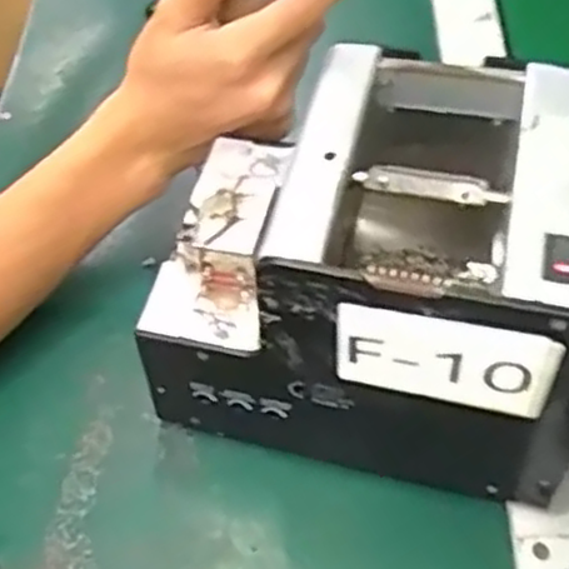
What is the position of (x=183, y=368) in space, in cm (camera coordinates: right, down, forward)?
(-4.4, 3.7, 38.0)

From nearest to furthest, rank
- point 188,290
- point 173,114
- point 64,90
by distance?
point 188,290 < point 173,114 < point 64,90

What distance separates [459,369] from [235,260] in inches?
3.99

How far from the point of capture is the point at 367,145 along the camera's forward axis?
0.40 metres

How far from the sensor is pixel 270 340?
1.133 feet

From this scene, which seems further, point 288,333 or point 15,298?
point 15,298

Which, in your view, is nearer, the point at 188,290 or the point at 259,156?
the point at 188,290

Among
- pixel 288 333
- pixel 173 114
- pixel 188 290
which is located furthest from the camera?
pixel 173 114

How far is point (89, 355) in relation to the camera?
45.6cm

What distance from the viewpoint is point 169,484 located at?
1.354ft

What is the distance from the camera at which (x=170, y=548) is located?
1.294ft

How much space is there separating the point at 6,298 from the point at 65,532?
0.12m

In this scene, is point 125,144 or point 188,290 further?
point 125,144

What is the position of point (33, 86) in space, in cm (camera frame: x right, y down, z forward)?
(-17.0, -13.4, 57.3)

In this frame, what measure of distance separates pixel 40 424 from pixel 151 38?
0.20m

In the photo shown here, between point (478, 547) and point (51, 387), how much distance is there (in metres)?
0.22

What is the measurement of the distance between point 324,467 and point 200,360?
8.6 cm

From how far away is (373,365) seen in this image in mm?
339

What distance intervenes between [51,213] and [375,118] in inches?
6.49

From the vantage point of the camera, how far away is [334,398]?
1.209ft

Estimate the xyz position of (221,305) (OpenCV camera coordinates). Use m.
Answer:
(-0.027, 0.009, 0.374)

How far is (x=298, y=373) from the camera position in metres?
0.36

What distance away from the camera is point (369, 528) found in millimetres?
395
